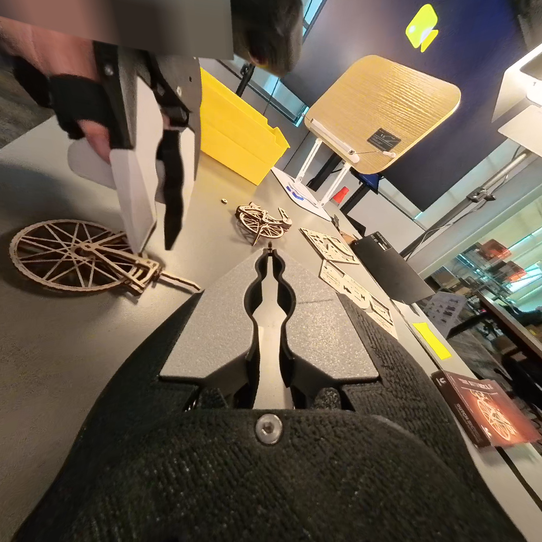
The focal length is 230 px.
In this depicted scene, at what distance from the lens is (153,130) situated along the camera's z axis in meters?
0.145

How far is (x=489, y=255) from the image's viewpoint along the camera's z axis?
466.9 centimetres

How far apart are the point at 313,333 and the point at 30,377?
132 millimetres

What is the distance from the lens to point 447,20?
119.8 cm

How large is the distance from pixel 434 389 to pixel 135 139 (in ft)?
0.583

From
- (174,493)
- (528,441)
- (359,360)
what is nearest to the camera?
(174,493)

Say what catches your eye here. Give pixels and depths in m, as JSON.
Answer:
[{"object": "wheel", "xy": [67, 258], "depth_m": 0.148}, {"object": "printed box", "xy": [483, 410], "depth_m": 0.329}, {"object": "black box", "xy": [389, 273], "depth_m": 0.615}, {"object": "yellow note", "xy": [430, 340], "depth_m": 0.470}]

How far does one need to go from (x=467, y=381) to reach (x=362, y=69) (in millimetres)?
769

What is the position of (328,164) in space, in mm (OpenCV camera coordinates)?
(430, -796, 1695)

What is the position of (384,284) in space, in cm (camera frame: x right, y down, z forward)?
(30.0, 3.6, 59.9)

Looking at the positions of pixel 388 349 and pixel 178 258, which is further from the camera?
pixel 178 258

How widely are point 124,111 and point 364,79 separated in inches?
28.23

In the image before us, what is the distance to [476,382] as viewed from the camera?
396mm

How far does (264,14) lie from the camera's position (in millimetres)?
128

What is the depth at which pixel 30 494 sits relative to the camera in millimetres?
85

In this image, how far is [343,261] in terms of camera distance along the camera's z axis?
18.79 inches

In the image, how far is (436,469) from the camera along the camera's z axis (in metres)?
0.044

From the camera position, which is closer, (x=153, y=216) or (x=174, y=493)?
(x=174, y=493)
